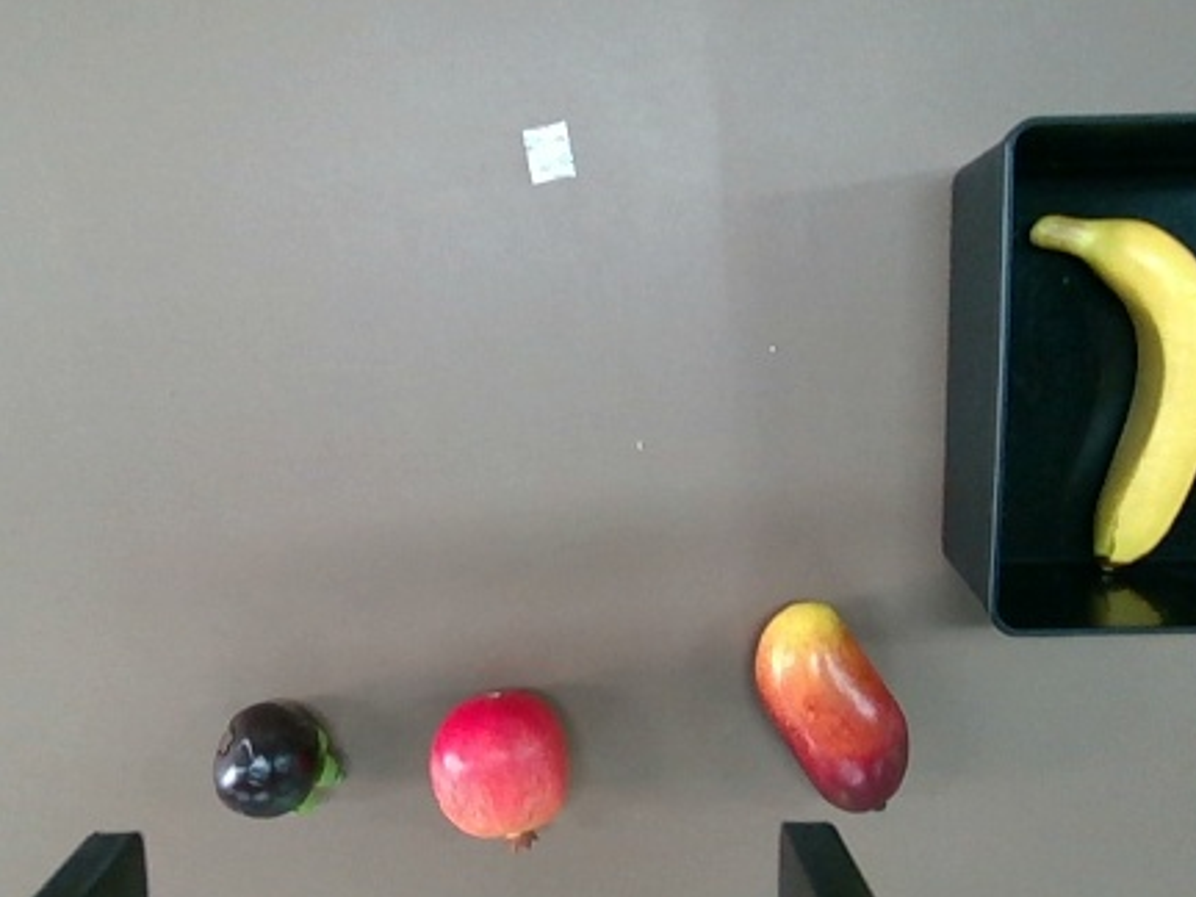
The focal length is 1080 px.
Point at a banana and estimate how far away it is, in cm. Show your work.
Pixel: (1133, 256)
Edges: (1115, 218), (1176, 520)
Size in the image = sqrt((1176 - 1115)^2 + (520 - 218)^2) = 308 px
True size ≈ 16.2 cm
Distance = focal length * true size / size in the image = 1080 * 16.2 / 308 = 56.8 cm
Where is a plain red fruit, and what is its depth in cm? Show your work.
Pixel: (502, 765)
Edges: (499, 690), (499, 837)
Size in the image = 837 - 690 = 147 px
True size ≈ 7.6 cm
Distance = focal length * true size / size in the image = 1080 * 7.6 / 147 = 55.8 cm
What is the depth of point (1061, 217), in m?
0.568
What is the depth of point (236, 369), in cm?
60.3
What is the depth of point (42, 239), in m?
0.598
